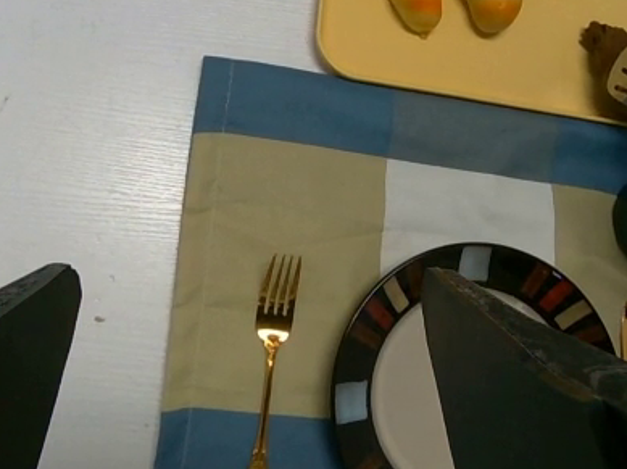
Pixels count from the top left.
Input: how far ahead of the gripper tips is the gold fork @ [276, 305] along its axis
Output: 15.4 centimetres
